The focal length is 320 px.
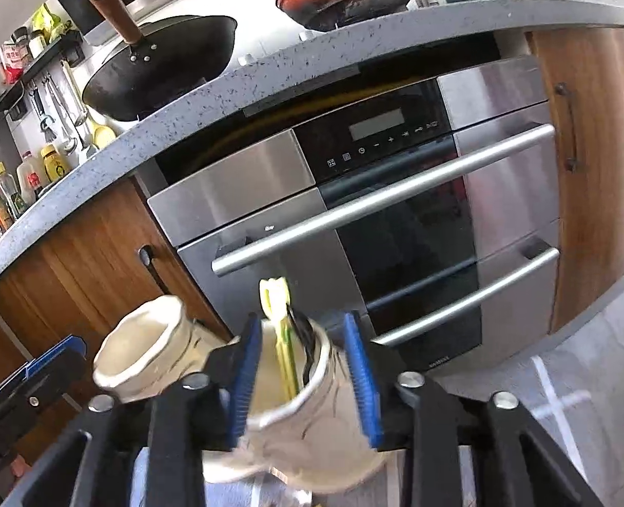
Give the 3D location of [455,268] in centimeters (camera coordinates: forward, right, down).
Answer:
(44.9, 22.0, 2.3)

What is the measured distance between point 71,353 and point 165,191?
26.3cm

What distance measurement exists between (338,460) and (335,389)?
5.3 centimetres

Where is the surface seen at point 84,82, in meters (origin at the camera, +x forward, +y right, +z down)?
(0.682, -0.702, -0.528)

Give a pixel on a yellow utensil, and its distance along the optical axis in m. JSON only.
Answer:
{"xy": [276, 299], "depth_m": 0.190}

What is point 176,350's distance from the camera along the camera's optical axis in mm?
169

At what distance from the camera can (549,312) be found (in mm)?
542

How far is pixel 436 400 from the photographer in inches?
2.71

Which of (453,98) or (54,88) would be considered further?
(54,88)

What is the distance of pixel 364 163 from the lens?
365mm

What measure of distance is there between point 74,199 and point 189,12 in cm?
72.5

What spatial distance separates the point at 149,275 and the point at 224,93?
0.860ft

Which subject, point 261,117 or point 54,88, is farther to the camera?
point 54,88

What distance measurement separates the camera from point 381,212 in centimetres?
39.5

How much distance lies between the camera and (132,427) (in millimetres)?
66

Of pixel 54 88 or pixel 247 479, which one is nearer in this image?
pixel 247 479

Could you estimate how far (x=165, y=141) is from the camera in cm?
29.6

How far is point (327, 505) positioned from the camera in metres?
0.179

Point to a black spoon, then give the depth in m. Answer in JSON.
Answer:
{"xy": [304, 335], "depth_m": 0.174}
